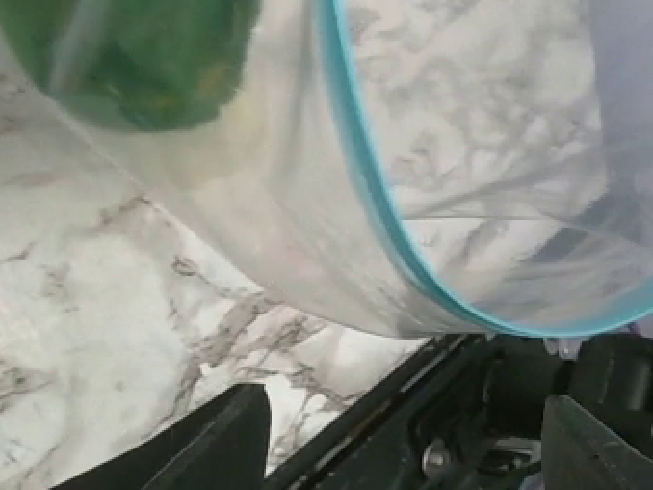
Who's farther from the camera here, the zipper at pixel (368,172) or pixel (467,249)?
Pixel (467,249)
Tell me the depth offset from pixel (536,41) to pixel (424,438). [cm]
About -11.9 cm
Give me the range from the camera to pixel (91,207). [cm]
About 33.5 cm
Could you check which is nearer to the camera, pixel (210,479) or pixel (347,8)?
Pixel (210,479)
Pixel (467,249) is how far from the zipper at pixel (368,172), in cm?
About 45.3 cm
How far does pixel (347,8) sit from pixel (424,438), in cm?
About 27.0 cm
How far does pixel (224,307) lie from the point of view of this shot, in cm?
About 38.4 cm
